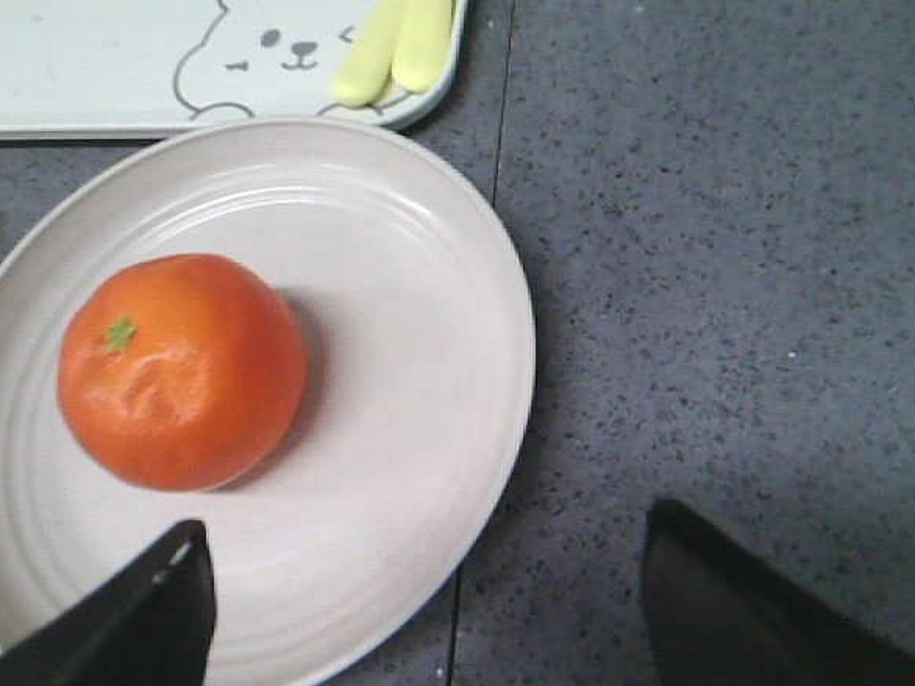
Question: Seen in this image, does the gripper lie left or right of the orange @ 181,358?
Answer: right

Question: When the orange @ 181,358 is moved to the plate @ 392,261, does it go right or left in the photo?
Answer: right

